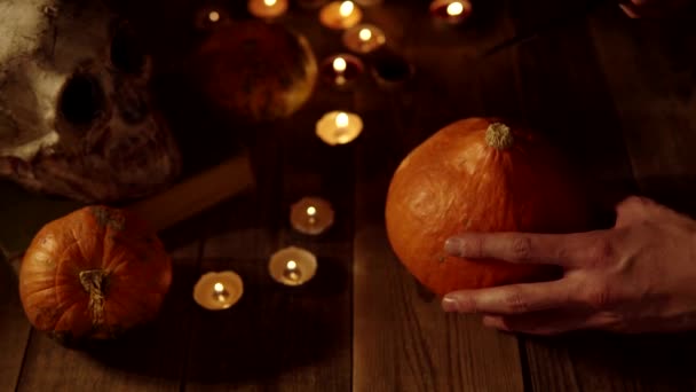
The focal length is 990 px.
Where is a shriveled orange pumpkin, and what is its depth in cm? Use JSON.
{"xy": [477, 201], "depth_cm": 69.1}
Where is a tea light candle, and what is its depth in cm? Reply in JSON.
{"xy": [218, 290], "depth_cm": 77.9}
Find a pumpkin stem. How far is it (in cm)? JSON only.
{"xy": [95, 292], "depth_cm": 70.7}
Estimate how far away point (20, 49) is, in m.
0.672
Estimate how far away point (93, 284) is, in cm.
70.6
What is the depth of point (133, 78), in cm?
74.1
